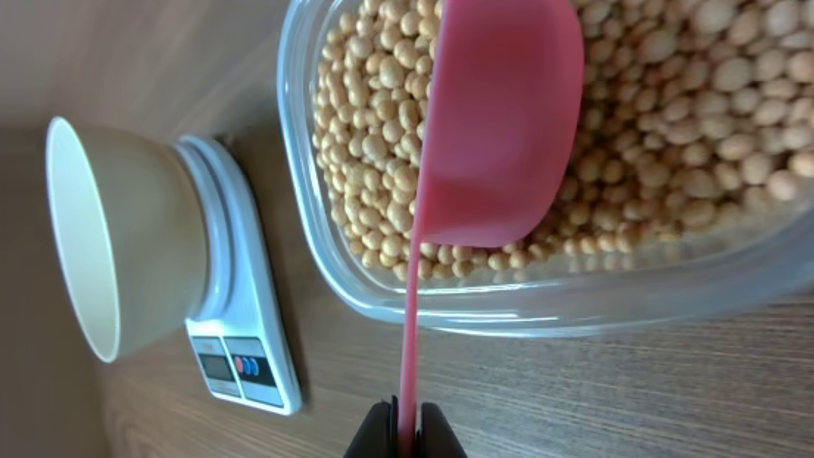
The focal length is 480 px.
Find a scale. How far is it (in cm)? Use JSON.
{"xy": [233, 327], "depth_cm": 36.2}
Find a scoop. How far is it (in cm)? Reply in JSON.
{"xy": [505, 102], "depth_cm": 10.2}
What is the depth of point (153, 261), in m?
0.285
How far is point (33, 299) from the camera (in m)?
0.914
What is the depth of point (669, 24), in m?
0.111
